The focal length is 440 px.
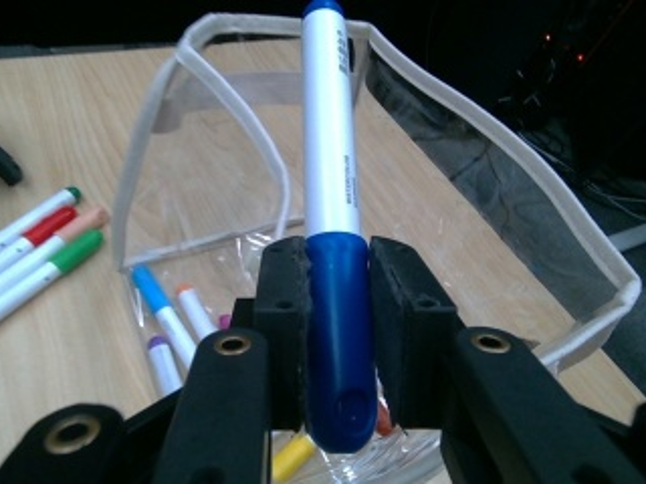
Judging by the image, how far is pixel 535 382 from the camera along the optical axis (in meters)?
0.06

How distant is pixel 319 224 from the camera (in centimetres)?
10.8

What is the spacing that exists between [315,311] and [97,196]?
0.37 m

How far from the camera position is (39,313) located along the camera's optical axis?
0.32m

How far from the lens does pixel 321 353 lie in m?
0.09

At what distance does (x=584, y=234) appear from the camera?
0.21 metres

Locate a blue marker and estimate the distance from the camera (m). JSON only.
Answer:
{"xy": [334, 216], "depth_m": 0.108}

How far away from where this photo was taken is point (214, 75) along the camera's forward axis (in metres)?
0.22

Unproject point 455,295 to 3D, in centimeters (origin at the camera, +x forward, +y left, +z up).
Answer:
(44.4, -13.1, -5.3)

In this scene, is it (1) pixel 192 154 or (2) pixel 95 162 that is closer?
(2) pixel 95 162

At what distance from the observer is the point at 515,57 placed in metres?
1.46

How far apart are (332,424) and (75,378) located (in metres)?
0.29

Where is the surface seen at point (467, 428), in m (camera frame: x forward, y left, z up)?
(0.066, -0.021, -0.028)

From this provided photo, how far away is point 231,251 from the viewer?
40.2 cm

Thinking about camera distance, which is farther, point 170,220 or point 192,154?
point 192,154

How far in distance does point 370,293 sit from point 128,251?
329mm

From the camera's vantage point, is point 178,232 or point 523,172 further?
point 178,232

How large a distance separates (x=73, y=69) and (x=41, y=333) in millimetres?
336
